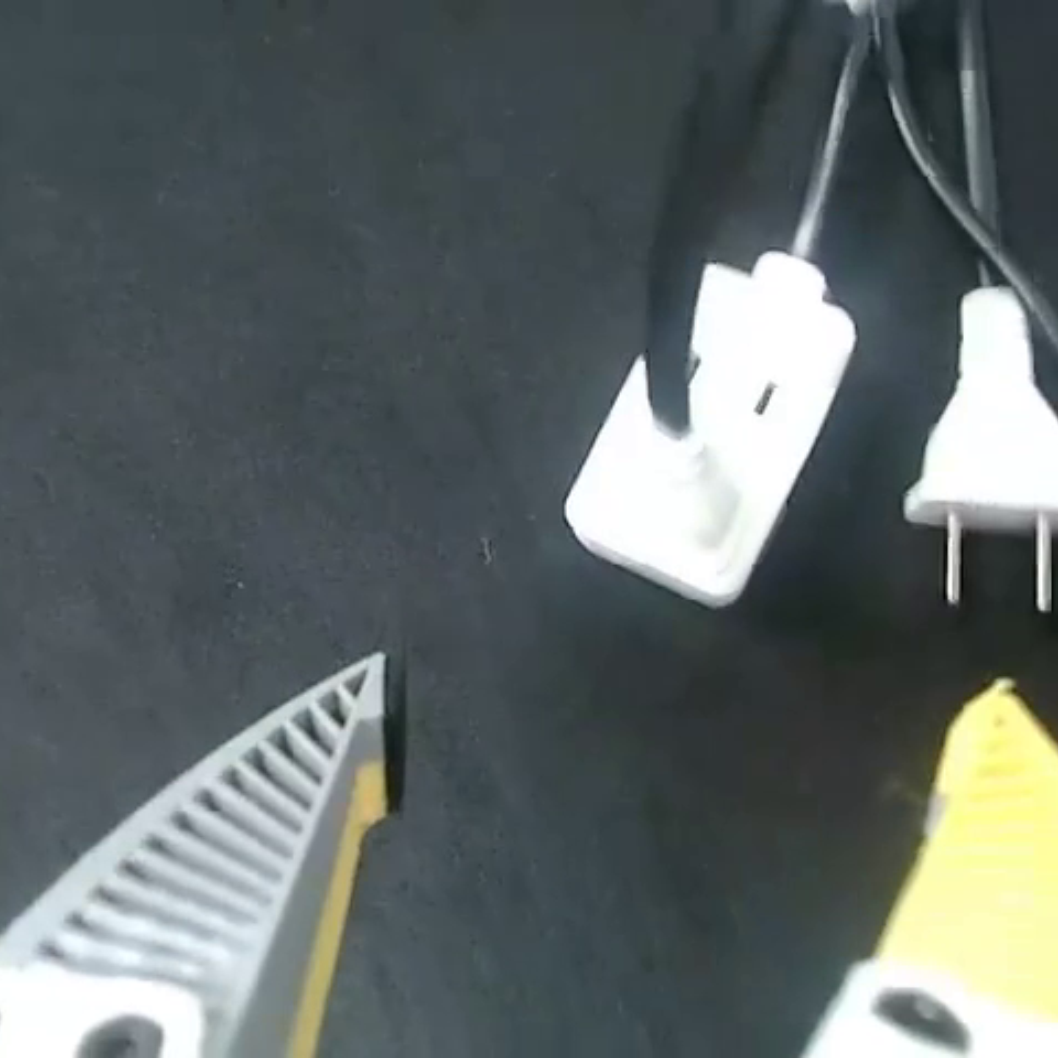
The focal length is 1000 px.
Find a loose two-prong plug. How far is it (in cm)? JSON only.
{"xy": [997, 452], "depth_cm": 15.0}
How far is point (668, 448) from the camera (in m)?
0.157
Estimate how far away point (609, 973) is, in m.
0.160
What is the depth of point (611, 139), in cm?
17.6
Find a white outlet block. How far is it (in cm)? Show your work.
Location: (713, 441)
Edge pixels: (640, 573), (794, 256)
Size in pixels = √((794 − 640)² + (573 − 256)²) = 352 px
Actual size ≈ 5.4 cm
Depth = focal length × actual size / size in pixels = 1000 × 5.4 / 352 = 15.3 cm
